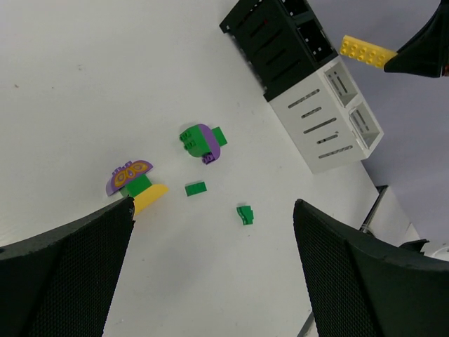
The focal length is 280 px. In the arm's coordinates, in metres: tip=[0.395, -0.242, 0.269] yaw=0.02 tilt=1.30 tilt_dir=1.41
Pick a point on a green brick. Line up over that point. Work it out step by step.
Green brick: pixel (135, 187)
Where the gripper would land: (112, 242)
Gap right in the picture ≈ 0.011 m
Gap up in the picture ≈ 0.067 m
Picture right, in the arm's axes = (cos(yaw), sin(yaw)) = (cos(0.02), sin(0.02)) = (1.000, 0.020)
Picture up, in the arm's axes = (-sin(yaw), cos(yaw)) = (-0.020, 1.000)
Move = gap right * picture right + gap up * picture up = 0.011 * (1.000, 0.020) + 0.067 * (-0.020, 1.000) = (0.010, 0.067) m
New position = tip + move = (0.395, -0.242) + (0.010, 0.067) = (0.405, -0.175) m
Distance to move = sqrt(0.010^2 + 0.067^2) = 0.068 m
Already lined up (within 0.02 m)? 0.068 >= 0.02, so no
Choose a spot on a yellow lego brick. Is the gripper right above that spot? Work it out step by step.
Yellow lego brick: pixel (372, 54)
Where the gripper would land: (112, 242)
Gap right in the picture ≈ 0.322 m
Gap up in the picture ≈ 0.308 m
Picture right, in the arm's axes = (cos(yaw), sin(yaw)) = (cos(0.02), sin(0.02)) = (1.000, 0.020)
Picture up, in the arm's axes = (-sin(yaw), cos(yaw)) = (-0.020, 1.000)
Move = gap right * picture right + gap up * picture up = 0.322 * (1.000, 0.020) + 0.308 * (-0.020, 1.000) = (0.316, 0.314) m
New position = tip + move = (0.395, -0.242) + (0.316, 0.314) = (0.711, 0.072) m
Distance to move = sqrt(0.316^2 + 0.314^2) = 0.445 m
Lined up (within 0.02 m)? 0.445 >= 0.02, so no
